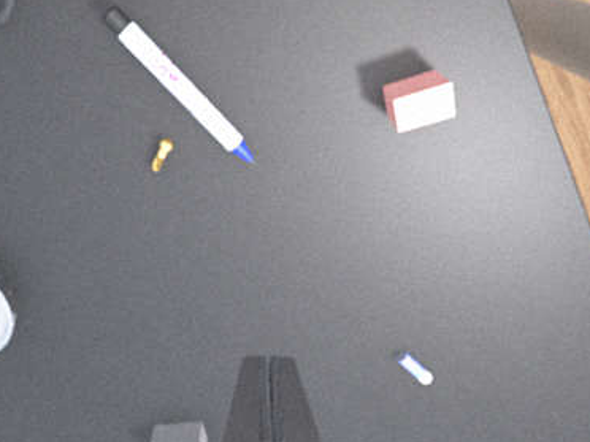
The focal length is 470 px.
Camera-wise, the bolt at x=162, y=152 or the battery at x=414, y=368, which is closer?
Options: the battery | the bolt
the bolt
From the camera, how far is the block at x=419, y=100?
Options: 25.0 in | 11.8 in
11.8 in
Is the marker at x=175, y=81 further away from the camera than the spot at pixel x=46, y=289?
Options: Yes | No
No
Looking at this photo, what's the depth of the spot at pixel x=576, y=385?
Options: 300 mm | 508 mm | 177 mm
508 mm
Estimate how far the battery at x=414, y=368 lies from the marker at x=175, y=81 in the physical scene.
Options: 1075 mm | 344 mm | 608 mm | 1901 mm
344 mm
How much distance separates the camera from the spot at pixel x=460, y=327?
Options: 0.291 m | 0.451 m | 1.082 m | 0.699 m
0.451 m
